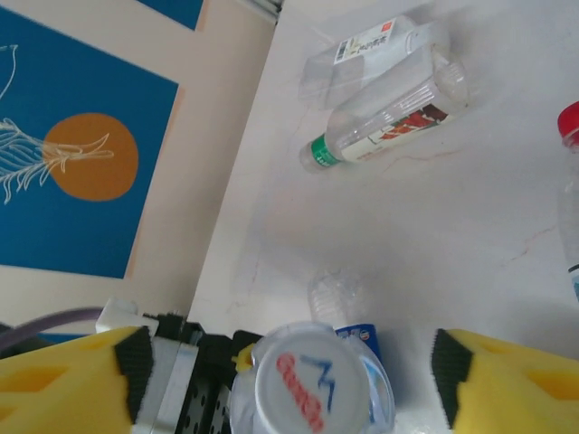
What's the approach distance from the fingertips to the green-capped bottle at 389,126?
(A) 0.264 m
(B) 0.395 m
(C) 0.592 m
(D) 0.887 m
(A) 0.264 m
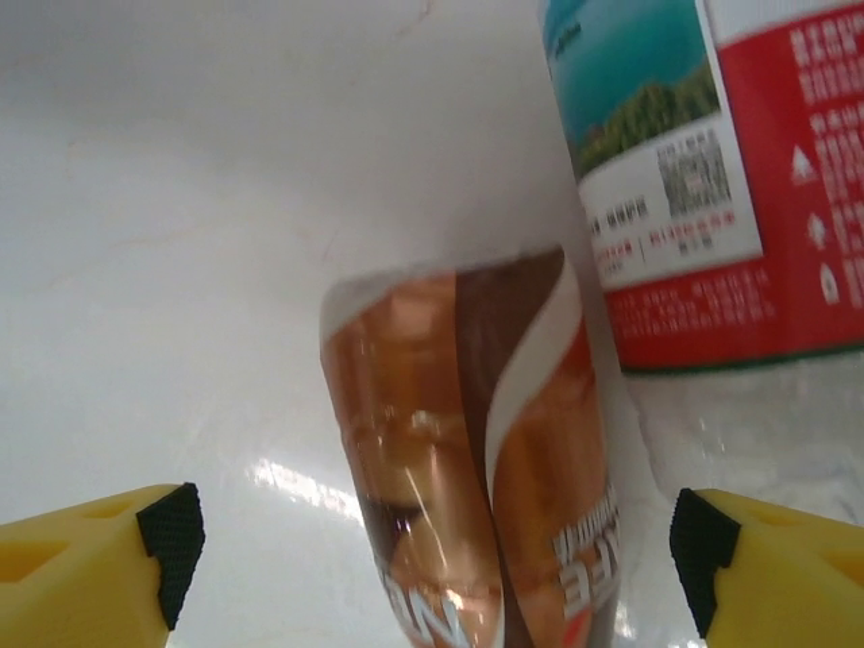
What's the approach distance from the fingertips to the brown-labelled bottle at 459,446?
0.008 m
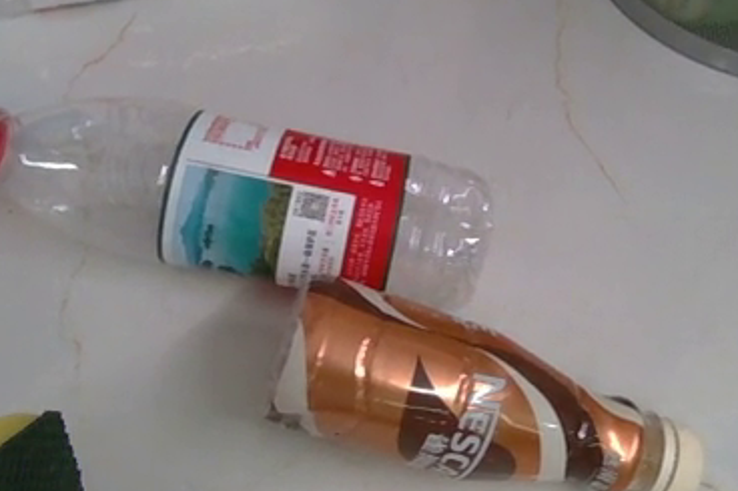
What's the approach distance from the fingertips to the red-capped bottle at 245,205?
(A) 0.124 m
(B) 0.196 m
(B) 0.196 m
